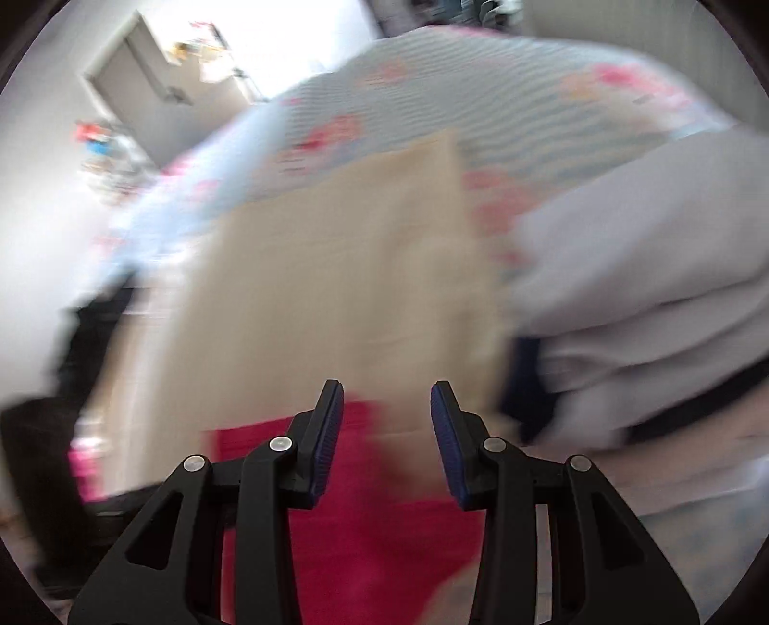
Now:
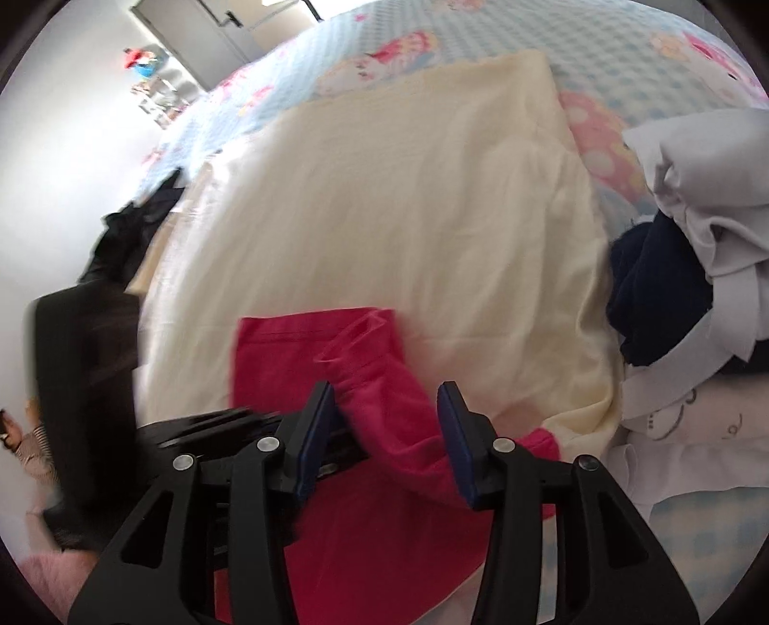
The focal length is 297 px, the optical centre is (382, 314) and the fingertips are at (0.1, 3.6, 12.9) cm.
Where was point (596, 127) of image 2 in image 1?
[498, 206]
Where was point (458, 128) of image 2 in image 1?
[376, 230]
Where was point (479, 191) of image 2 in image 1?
[394, 296]
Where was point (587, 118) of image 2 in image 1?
[492, 196]
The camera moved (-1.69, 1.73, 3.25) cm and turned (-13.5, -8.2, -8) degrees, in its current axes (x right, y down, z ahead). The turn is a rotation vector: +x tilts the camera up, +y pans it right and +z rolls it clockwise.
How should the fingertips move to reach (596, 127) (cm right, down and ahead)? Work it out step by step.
In image 1: (498, 206)
Lens distortion: too large to triangulate
Depth by eye ≈ 13.7 cm
Right of the camera ≈ 15.1 cm
Down from the camera ≈ -13.3 cm
Offset = (right, down, depth) − fingertips = (15.1, -13.3, 13.7) − (0.1, 3.6, 12.9) = (15.0, -16.9, 0.8) cm
Is that point where the fingertips would close? no
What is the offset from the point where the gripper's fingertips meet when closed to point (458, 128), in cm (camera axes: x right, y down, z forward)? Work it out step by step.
In image 1: (376, 230)
Lens distortion: too large to triangulate
Depth by eye ≈ 19.3 cm
Right of the camera ≈ 5.9 cm
Down from the camera ≈ -14.5 cm
Offset = (right, down, depth) − fingertips = (5.9, -14.5, 19.3) − (0.1, 3.6, 12.9) = (5.8, -18.1, 6.4) cm
Is that point where the fingertips would close? no
